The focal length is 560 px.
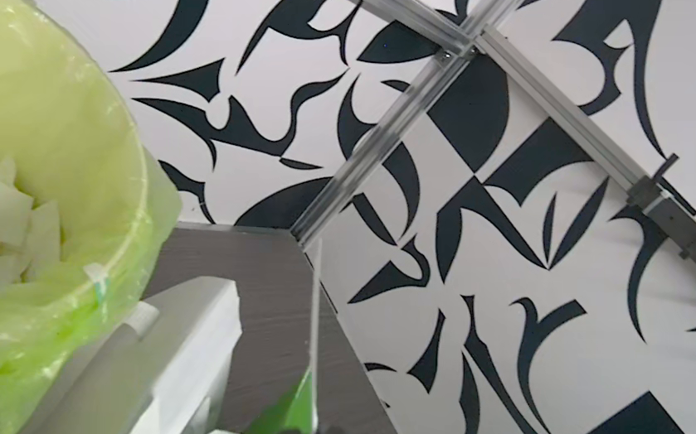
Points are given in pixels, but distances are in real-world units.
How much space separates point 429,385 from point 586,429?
0.220 m

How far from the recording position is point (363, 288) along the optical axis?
975mm

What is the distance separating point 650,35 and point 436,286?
435mm

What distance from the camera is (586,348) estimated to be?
76.0 cm

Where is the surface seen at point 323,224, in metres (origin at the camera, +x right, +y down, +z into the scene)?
(-0.048, 0.007, 1.032)

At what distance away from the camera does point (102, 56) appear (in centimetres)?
55.7

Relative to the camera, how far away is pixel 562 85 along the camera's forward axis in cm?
78.8

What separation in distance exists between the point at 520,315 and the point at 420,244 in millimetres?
179

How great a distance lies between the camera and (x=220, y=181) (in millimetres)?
825

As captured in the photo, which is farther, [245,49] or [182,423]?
[245,49]

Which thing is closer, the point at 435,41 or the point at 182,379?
the point at 182,379

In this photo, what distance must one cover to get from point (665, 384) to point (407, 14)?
52.0 cm

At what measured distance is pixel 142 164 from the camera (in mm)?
316

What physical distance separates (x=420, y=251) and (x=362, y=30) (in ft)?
1.133

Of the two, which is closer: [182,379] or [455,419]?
[182,379]

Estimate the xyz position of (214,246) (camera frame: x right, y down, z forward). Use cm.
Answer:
(-20.3, 3.7, 83.2)

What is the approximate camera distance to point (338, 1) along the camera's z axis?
679mm

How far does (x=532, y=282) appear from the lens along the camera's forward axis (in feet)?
2.638

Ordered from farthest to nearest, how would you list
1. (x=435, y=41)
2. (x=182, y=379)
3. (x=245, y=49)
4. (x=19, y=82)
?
1. (x=435, y=41)
2. (x=245, y=49)
3. (x=19, y=82)
4. (x=182, y=379)

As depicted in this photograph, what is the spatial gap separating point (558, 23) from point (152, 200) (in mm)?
684

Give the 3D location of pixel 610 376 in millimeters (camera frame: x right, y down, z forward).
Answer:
(317, 177, 743)

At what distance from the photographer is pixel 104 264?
0.822 feet

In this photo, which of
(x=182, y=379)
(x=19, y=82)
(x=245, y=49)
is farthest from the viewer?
(x=245, y=49)
